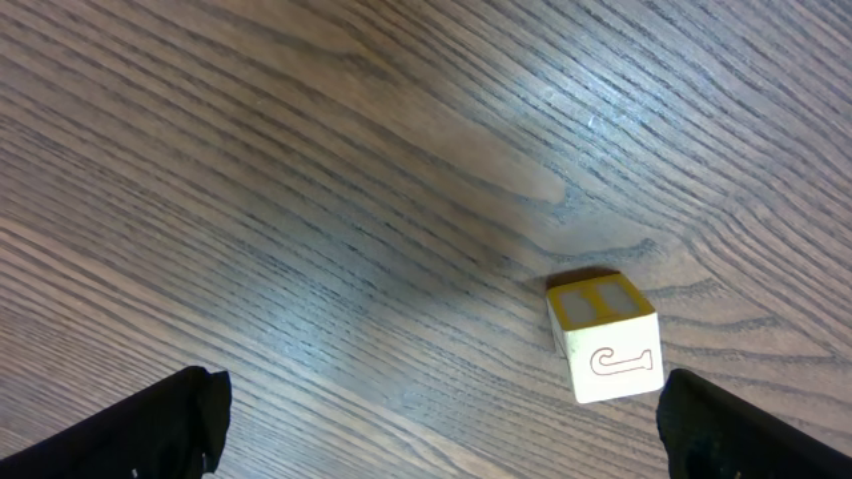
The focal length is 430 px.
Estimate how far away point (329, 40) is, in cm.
13.9
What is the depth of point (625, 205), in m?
0.154
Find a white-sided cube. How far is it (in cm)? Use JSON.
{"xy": [602, 312], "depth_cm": 14.4}
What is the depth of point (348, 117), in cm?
14.7
